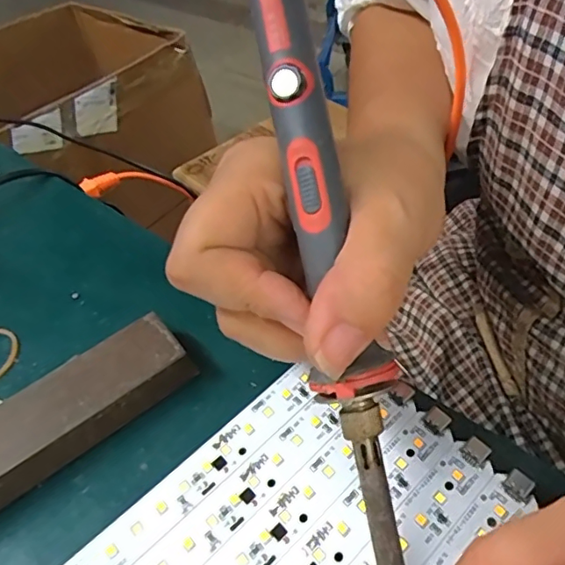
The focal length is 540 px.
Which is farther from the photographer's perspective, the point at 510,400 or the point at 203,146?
the point at 203,146

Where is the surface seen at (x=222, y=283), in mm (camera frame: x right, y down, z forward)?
(-18, 0, 162)

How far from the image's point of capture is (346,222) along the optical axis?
16.5 cm

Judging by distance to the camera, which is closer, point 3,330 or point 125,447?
point 125,447

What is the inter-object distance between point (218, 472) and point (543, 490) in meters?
0.11

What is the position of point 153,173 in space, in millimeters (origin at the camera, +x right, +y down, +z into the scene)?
(-118, -101, 502)

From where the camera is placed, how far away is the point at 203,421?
0.23 meters

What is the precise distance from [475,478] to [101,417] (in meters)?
0.14

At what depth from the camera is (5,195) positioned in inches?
13.78

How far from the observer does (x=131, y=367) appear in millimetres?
232

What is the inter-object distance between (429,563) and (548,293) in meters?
0.17

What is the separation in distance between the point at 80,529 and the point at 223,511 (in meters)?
0.06

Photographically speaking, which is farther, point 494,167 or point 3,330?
point 3,330

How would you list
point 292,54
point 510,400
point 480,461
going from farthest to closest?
point 510,400 → point 480,461 → point 292,54

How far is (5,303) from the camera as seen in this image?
0.30m

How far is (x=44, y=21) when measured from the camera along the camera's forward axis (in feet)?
3.73

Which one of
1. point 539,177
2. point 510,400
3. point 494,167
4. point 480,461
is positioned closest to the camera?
point 480,461

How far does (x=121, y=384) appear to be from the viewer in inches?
8.97

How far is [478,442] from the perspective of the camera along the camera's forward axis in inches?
7.55

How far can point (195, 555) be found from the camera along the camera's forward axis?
18.9cm

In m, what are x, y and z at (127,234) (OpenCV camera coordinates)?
(-0.087, -0.028, 0.313)

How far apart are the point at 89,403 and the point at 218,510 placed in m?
0.07

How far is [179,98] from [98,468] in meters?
0.88
